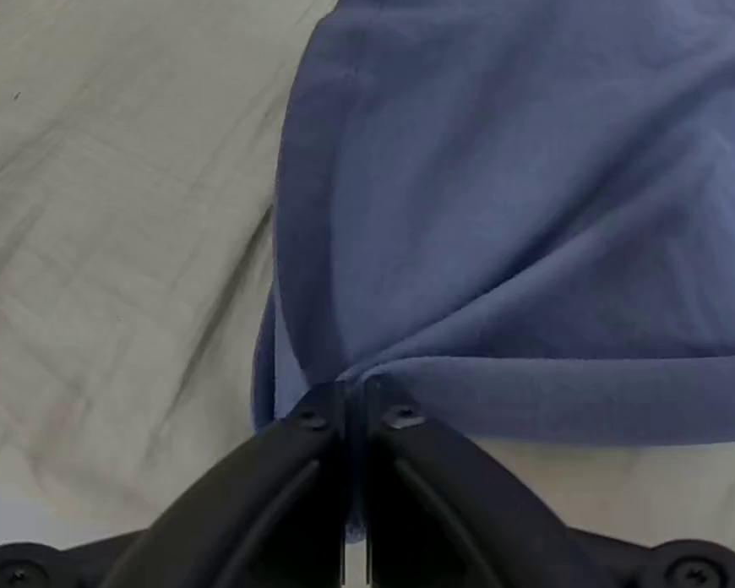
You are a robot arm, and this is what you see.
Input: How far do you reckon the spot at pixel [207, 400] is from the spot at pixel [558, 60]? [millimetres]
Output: 182 mm.
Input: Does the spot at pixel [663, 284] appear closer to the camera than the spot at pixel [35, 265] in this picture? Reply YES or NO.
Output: NO.
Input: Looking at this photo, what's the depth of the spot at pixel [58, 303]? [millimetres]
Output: 127 mm.
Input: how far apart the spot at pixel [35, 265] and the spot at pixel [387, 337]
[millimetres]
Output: 112 mm.
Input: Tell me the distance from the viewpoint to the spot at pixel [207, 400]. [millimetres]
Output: 126 mm.
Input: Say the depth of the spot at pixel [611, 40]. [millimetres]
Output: 180 mm.
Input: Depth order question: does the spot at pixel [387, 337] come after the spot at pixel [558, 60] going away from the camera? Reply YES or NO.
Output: NO.
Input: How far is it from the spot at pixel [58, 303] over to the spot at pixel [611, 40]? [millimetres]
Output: 244 mm.
